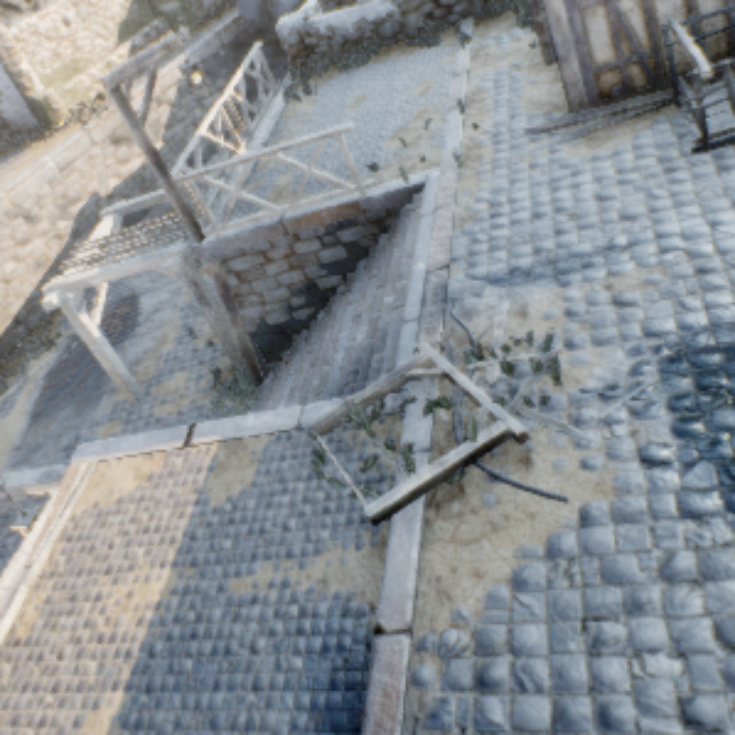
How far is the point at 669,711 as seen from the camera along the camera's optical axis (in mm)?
4993

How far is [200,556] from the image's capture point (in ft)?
24.1

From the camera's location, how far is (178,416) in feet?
49.5

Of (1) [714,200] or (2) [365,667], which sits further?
(1) [714,200]

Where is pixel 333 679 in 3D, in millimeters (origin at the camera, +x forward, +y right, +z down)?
(5936, -285, 2264)

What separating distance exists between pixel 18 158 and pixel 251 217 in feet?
45.7

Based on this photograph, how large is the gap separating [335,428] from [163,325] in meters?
11.2

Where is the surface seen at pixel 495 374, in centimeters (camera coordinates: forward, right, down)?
(766, 118, 4)

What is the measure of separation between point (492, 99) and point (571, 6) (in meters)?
2.64

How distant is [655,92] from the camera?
1061 cm

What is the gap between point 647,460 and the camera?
637 centimetres

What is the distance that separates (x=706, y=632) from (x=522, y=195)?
20.0 feet

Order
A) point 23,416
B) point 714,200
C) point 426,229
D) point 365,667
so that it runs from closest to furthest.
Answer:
point 365,667, point 714,200, point 426,229, point 23,416

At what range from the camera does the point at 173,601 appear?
23.1 feet

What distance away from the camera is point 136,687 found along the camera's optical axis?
6496 millimetres

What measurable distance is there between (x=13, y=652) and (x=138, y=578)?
1.34m

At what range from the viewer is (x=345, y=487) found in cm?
734

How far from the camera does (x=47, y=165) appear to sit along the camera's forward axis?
66.8 ft

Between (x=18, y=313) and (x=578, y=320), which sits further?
(x=18, y=313)

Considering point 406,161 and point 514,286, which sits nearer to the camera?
point 514,286

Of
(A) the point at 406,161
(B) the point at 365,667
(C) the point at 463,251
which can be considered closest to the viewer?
(B) the point at 365,667

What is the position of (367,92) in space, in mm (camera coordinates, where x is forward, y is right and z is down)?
(15029, -52, -5396)

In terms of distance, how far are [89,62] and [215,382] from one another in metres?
15.1
